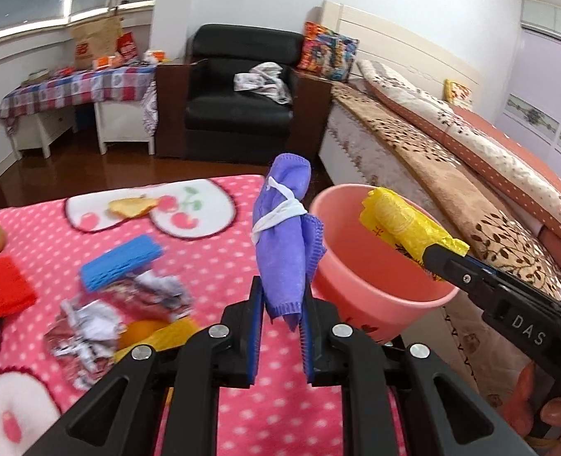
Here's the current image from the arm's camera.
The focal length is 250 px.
(1) Where in the image do you see a purple cloth, and how far from the camera (in inches)? Answer "skip" if you can't see it.
Solution: (282, 243), 5 in
(2) If I'm looking through this camera, how far away is the spot at pixel (474, 283) (inches)?
Solution: 4 in
(3) Pick the nearer of the spot at pixel (297, 354) and the spot at pixel (240, 74).
Solution: The spot at pixel (297, 354)
(4) Where in the image can you see the pink dotted blanket? Answer "skip" if you can't see it.
Solution: (271, 420)
